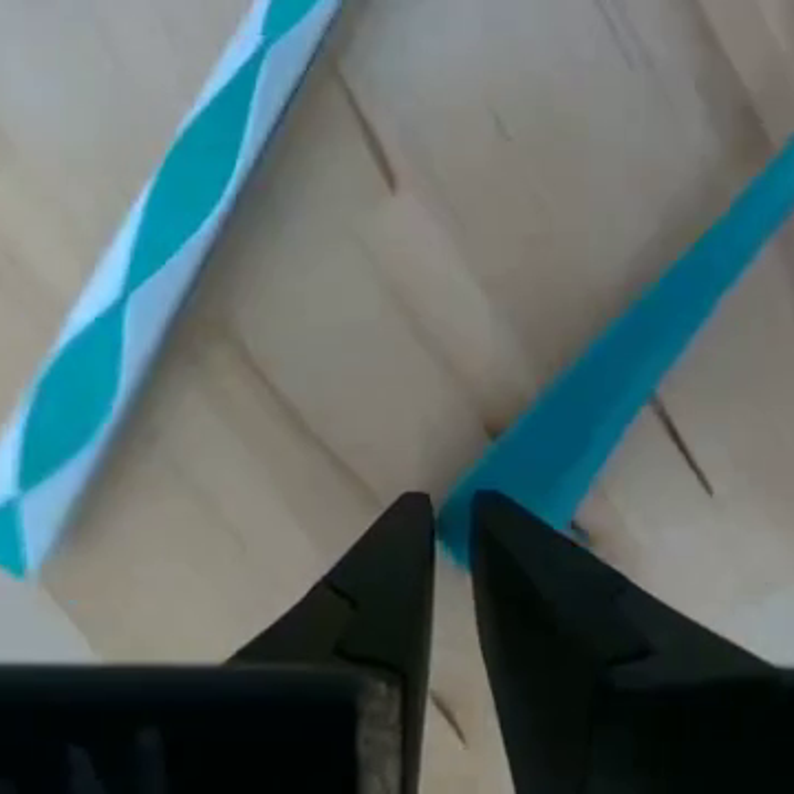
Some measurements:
1. Someone faces the lens and wants the teal-and-white patterned handle @ column 144, row 287. Starting from the plain teal handle @ column 709, row 287, which way should they reach, their right or left?
[A] left
[B] right
[B]
2. If the photo were rotated 180 degrees, would the plain teal handle @ column 709, row 287 be to the left or right of the teal-and-white patterned handle @ column 144, row 287?
[A] right
[B] left
[B]
